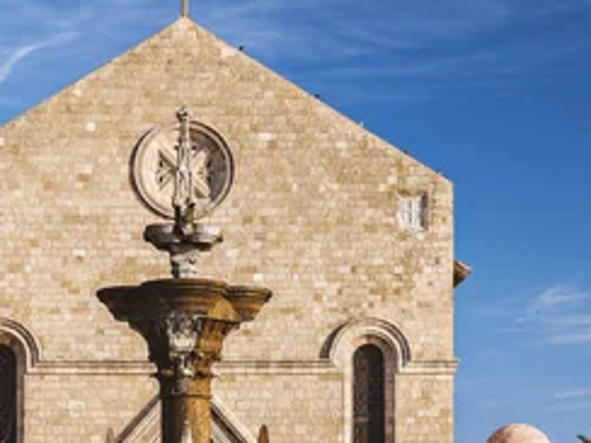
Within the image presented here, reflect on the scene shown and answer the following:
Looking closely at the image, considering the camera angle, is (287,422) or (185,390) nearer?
(185,390)

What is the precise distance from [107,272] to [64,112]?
4230 millimetres

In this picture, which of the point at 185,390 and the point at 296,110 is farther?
the point at 296,110

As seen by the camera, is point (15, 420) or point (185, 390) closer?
point (185, 390)

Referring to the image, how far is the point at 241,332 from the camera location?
38.6 metres

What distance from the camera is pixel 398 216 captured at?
129 ft

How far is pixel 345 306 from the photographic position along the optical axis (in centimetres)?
3885

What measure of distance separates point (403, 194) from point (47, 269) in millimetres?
9171

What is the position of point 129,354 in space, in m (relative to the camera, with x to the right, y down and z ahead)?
(-4.12, 3.31, 38.19)

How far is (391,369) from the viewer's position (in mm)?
38749

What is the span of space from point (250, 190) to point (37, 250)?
219 inches

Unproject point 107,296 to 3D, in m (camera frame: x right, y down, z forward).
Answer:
(-2.52, 1.01, 20.66)

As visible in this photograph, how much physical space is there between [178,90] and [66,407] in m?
8.49

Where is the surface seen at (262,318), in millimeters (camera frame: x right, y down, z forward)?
(-818, 2419, 38505)

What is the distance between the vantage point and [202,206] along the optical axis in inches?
1521

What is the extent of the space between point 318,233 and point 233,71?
4682mm

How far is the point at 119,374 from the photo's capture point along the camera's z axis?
125ft

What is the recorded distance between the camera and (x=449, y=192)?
3928 cm

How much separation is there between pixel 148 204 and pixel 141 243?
0.99m

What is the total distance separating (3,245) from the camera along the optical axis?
38460 mm

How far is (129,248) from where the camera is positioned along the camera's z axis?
38.6 meters
